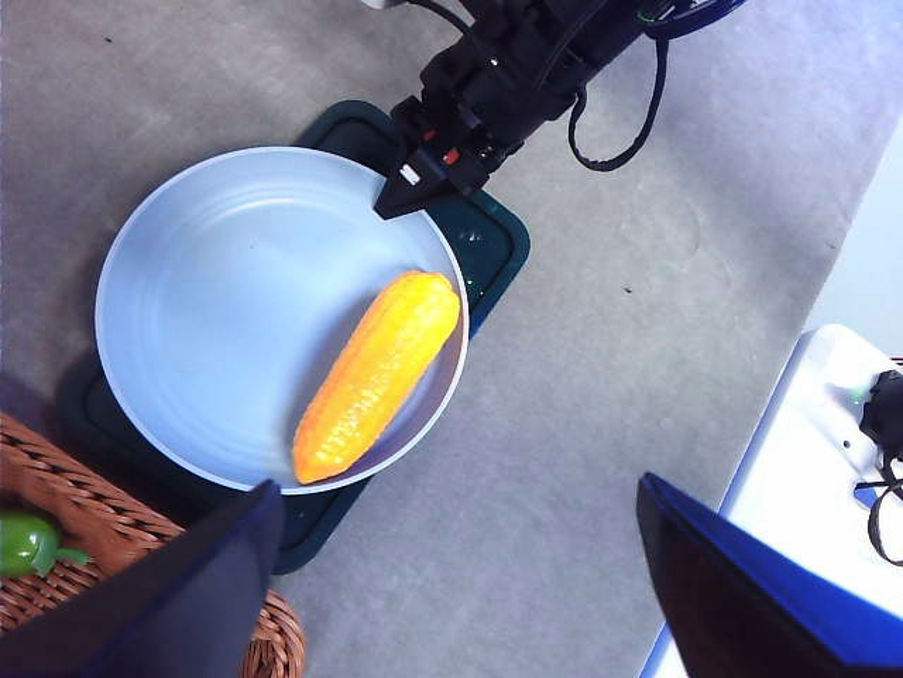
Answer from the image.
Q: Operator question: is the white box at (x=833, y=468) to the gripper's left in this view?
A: No
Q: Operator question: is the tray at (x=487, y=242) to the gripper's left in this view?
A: No
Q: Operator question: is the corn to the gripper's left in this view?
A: Yes
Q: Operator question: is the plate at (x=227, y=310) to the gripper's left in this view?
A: Yes
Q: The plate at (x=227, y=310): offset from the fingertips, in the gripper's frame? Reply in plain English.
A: In the end effector's own frame, reaching the plate at (x=227, y=310) takes a move of 5.5 in to the left, 1.8 in down and 10.1 in forward.
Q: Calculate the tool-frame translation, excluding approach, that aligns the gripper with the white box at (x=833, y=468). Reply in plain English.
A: The alignment correction needed for the white box at (x=833, y=468) in the tool frame is 10.2 in to the right and 6.8 in down.
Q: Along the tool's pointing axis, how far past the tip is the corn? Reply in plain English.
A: The axial distance from the jaws to the corn is 8.3 in.
